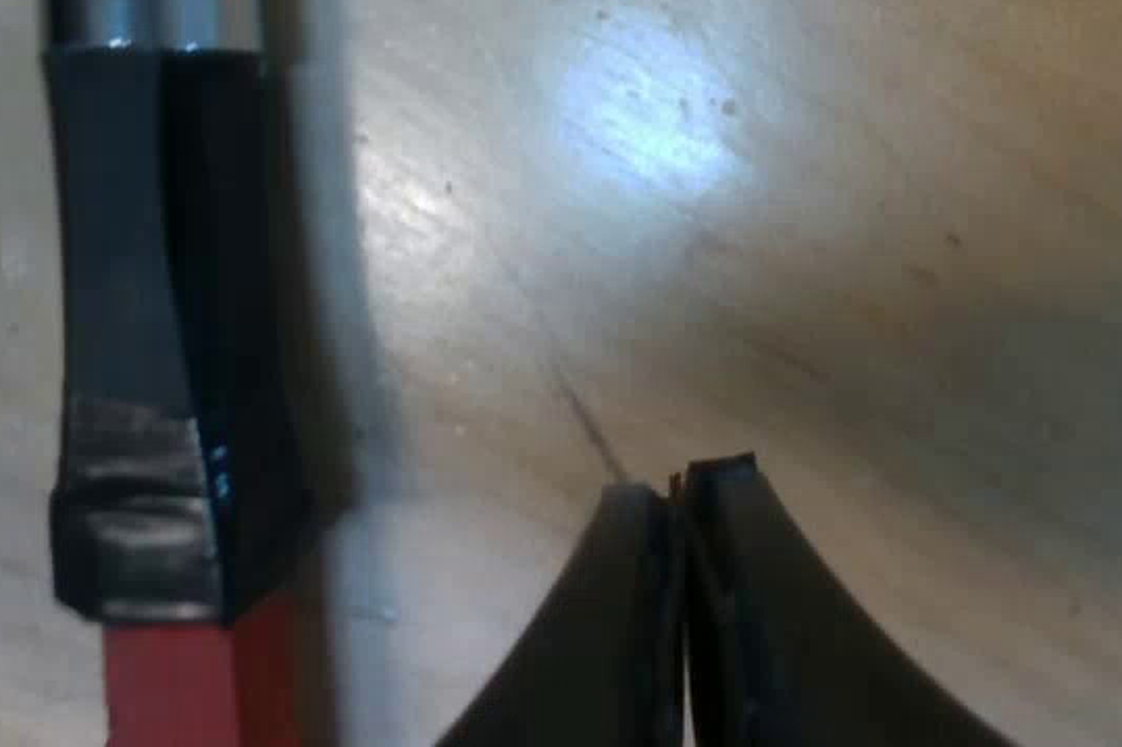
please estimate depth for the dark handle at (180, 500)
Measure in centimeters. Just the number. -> 15.9
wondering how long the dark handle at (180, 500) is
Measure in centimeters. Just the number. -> 7.0
